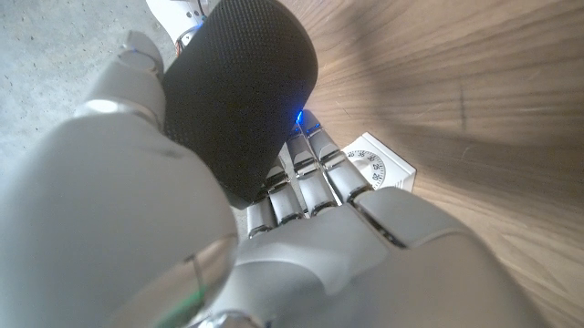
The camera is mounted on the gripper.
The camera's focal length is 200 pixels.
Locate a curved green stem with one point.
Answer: I can't answer that: there isn't a curved green stem in the photo.
Nearer to camera: the surface at (132, 25), or the surface at (472, 22)?
Answer: Should be the surface at (472, 22).
which is deeper the surface at (456, 100) or the timer
Answer: That would be the timer.
What's the distance from my viewpoint to the surface at (525, 194)? Report lengths in mm.
Answer: Looks like 139 millimeters.
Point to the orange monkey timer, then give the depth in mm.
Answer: This image doesn't seem to have an orange monkey timer in it.
